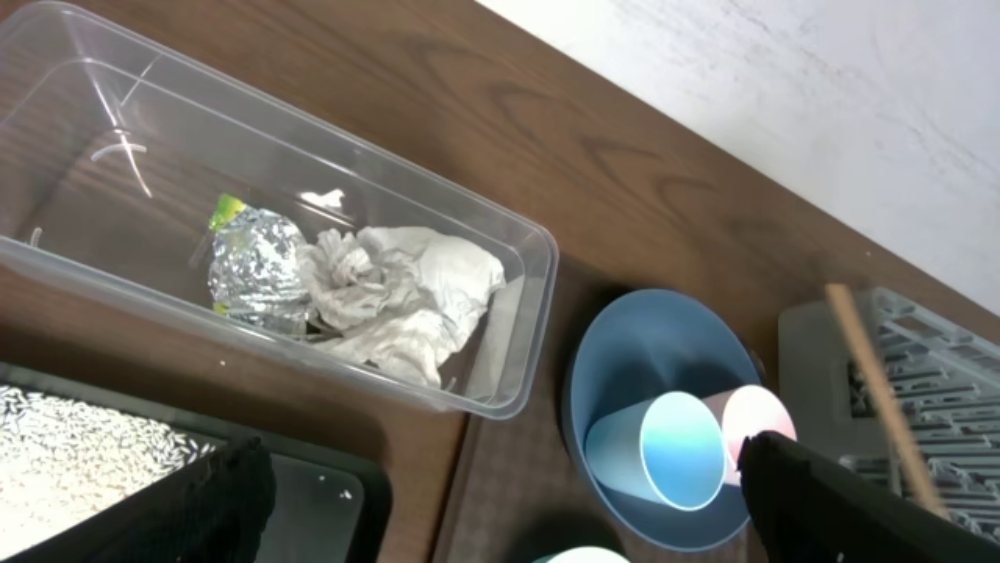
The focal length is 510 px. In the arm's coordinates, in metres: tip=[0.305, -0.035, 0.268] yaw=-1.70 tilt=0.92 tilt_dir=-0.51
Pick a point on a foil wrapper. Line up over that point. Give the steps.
Foil wrapper: at (258, 290)
Spot straight below the gripper: (316, 472)
Error right in the picture ~ -0.053 m
Error up in the picture ~ 0.109 m
Picture right, in the arm's axes = (cos(yaw), sin(yaw)) = (cos(-1.70), sin(-1.70)) = (-0.129, -0.992)
Picture up, in the arm's axes = (-sin(yaw), cos(yaw)) = (0.992, -0.129)
Move = error right * picture right + error up * picture up = -0.053 * (-0.129, -0.992) + 0.109 * (0.992, -0.129) = (0.115, 0.039) m
Goal = tip + move = (0.305, -0.035) + (0.115, 0.039) = (0.420, 0.004) m
Distance to move = sqrt(0.115**2 + 0.039**2) = 0.121 m
Lined up before the move (within 0.02 m)? 0.121 >= 0.02, so no
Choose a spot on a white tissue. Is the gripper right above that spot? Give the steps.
White tissue: at (400, 282)
Spot straight below the gripper: (316, 472)
Error right in the picture ~ 0.035 m
Error up in the picture ~ 0.125 m
Picture right, in the arm's axes = (cos(yaw), sin(yaw)) = (cos(-1.70), sin(-1.70)) = (-0.129, -0.992)
Picture up, in the arm's axes = (-sin(yaw), cos(yaw)) = (0.992, -0.129)
Move = error right * picture right + error up * picture up = 0.035 * (-0.129, -0.992) + 0.125 * (0.992, -0.129) = (0.119, -0.051) m
Goal = tip + move = (0.305, -0.035) + (0.119, -0.051) = (0.424, -0.086) m
Distance to move = sqrt(0.119**2 + (-0.051)**2) = 0.129 m
Lined up (within 0.02 m)? 0.129 >= 0.02, so no
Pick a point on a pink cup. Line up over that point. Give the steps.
Pink cup: at (747, 408)
Spot straight below the gripper: (316, 472)
Error right in the picture ~ 0.296 m
Error up in the picture ~ 0.048 m
Picture right, in the arm's axes = (cos(yaw), sin(yaw)) = (cos(-1.70), sin(-1.70)) = (-0.129, -0.992)
Picture up, in the arm's axes = (-sin(yaw), cos(yaw)) = (0.992, -0.129)
Move = error right * picture right + error up * picture up = 0.296 * (-0.129, -0.992) + 0.048 * (0.992, -0.129) = (0.009, -0.300) m
Goal = tip + move = (0.305, -0.035) + (0.009, -0.300) = (0.314, -0.335) m
Distance to move = sqrt(0.009**2 + (-0.300)**2) = 0.300 m
Lined up before the move (within 0.02 m)? 0.300 >= 0.02, so no
